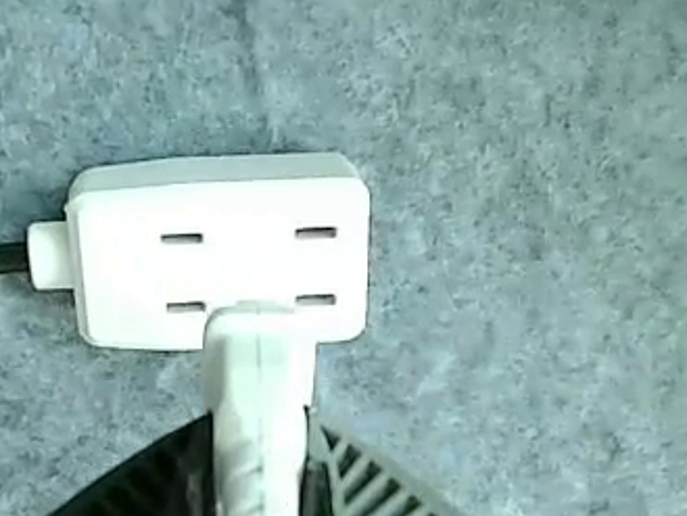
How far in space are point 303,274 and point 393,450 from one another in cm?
5.9

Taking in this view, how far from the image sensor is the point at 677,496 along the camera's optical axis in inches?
8.70

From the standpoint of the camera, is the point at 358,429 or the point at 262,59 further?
the point at 358,429

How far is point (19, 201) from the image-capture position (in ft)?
0.53

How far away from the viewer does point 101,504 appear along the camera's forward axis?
0.11m

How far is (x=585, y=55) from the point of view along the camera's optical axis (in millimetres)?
182

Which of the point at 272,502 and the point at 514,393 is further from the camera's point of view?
the point at 514,393

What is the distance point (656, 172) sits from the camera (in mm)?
194

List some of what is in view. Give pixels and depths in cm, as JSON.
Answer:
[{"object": "white two-prong plug", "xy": [253, 368], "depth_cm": 12.0}, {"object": "white outlet block", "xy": [220, 232], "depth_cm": 15.1}, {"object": "grey carpet", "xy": [621, 65], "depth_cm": 18.5}]

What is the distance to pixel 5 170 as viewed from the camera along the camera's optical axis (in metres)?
0.16

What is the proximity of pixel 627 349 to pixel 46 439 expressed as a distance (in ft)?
0.40

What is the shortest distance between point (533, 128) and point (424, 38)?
28mm

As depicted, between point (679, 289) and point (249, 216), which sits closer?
point (249, 216)

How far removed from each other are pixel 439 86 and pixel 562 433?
82mm

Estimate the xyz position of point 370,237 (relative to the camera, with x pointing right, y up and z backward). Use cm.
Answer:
(0.5, 0.4, -18.1)

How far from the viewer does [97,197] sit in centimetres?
14.7

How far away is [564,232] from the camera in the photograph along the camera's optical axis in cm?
19.2

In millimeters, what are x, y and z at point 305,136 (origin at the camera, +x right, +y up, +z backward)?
(-7, 22, -171)
